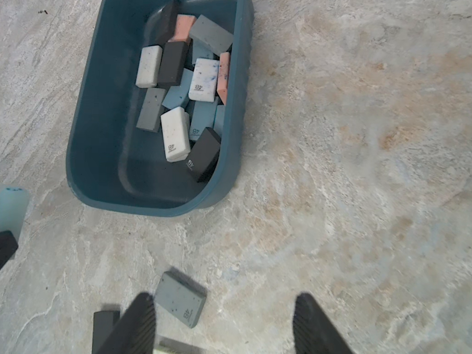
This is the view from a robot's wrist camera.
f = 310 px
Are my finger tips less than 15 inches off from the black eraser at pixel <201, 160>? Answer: yes
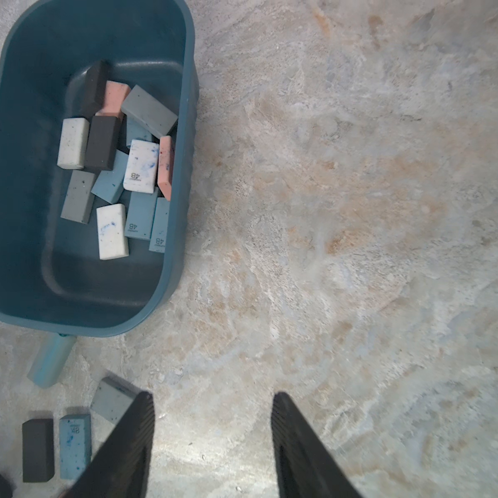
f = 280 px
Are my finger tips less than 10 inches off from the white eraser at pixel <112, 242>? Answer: yes
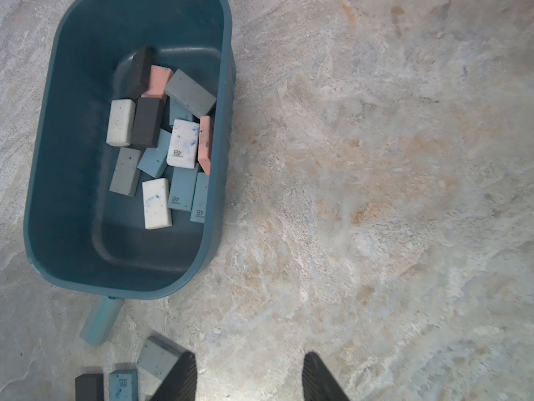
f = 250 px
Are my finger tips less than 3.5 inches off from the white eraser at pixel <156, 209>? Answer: no
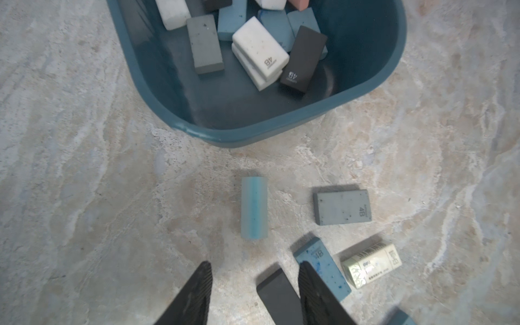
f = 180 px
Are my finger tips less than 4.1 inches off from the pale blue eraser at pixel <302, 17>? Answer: no
